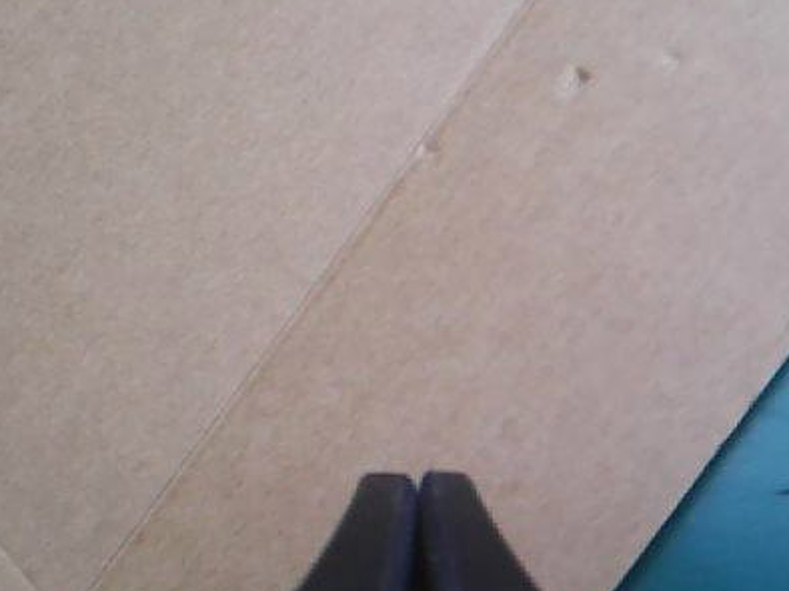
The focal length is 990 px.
measured depth of the box at pixel <269, 151>: 26.2 cm
offset from gripper axis to the box at pixel <269, 151>: left: 3.8 cm and up: 1.4 cm
